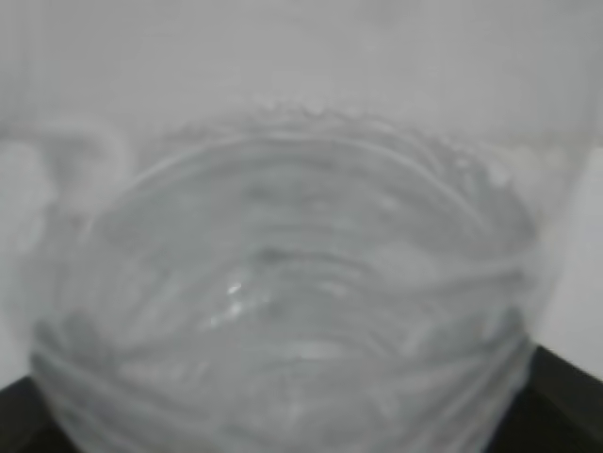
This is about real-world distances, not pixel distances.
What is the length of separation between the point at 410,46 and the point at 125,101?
0.22 meters

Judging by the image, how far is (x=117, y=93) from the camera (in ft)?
1.16

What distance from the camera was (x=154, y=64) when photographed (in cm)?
34.1

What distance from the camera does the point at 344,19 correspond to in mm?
319

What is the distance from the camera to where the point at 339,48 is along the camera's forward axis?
32.9 centimetres

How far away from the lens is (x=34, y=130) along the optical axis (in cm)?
37.2

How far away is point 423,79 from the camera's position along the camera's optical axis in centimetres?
33.9

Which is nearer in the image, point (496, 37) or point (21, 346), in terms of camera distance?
point (21, 346)

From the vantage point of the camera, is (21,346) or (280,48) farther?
(280,48)

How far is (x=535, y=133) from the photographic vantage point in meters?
0.35

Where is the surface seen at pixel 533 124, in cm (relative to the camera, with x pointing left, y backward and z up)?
(-17.7, -35.8, 6.6)

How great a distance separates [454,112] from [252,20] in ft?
0.53

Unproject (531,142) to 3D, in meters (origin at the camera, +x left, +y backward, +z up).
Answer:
(-0.169, -0.344, 0.050)

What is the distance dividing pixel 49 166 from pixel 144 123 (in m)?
0.07

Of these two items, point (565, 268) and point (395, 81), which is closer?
point (565, 268)

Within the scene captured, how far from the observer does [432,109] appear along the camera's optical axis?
351mm

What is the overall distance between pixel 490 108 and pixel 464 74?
0.116 feet

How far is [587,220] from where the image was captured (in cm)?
27.4

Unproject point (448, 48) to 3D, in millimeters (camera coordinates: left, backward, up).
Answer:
(-102, -327, 113)

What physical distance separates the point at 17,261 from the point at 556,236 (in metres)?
0.30

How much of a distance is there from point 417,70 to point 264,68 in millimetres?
111
